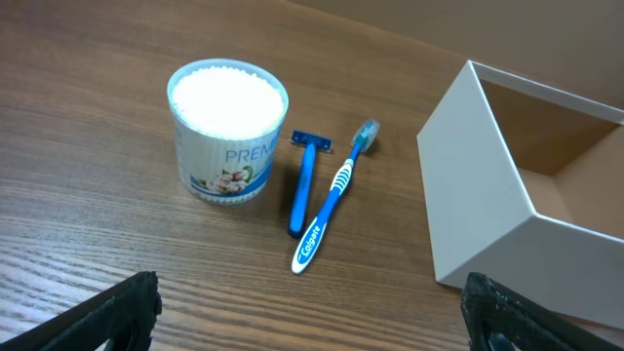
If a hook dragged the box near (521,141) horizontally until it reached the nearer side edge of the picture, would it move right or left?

Right.

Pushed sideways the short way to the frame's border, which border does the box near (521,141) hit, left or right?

Right.

